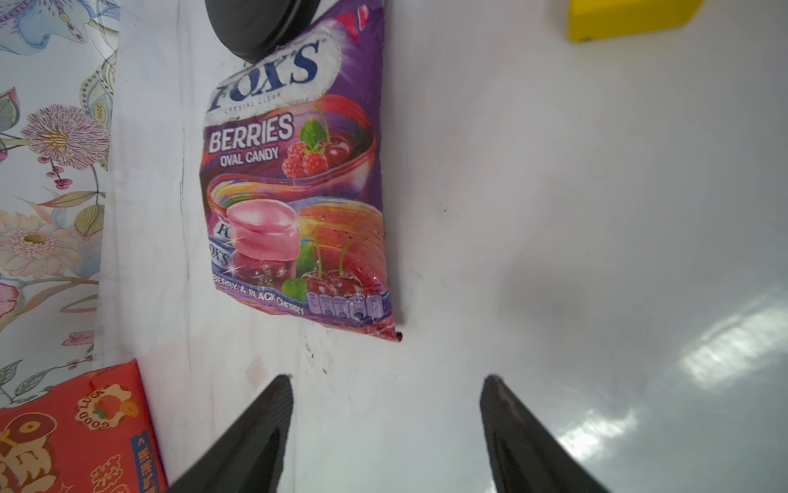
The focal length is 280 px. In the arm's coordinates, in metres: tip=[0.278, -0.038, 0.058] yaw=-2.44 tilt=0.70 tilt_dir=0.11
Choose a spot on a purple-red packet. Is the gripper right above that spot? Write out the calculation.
Purple-red packet: pixel (291, 134)
Where the gripper would land: (436, 336)
Error right in the picture ≈ -0.055 m
Error up in the picture ≈ 0.088 m
Picture right, in the arm's axes = (cos(yaw), sin(yaw)) = (cos(-2.44), sin(-2.44)) = (-0.764, -0.645)
Picture up, in the arm's axes = (-sin(yaw), cos(yaw)) = (0.645, -0.764)
Move = error right * picture right + error up * picture up = -0.055 * (-0.764, -0.645) + 0.088 * (0.645, -0.764) = (0.099, -0.032) m
Goal = tip + move = (0.278, -0.038) + (0.099, -0.032) = (0.377, -0.070) m
Distance to move = sqrt(0.099^2 + (-0.032)^2) = 0.104 m
Lined up (within 0.02 m)? 0.104 >= 0.02, so no
